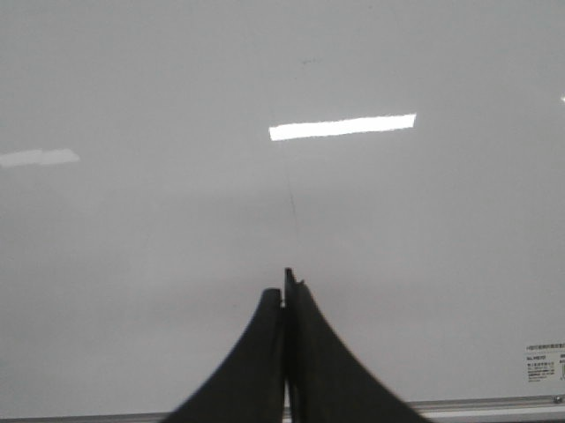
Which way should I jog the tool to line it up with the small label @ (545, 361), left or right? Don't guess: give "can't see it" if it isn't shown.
right
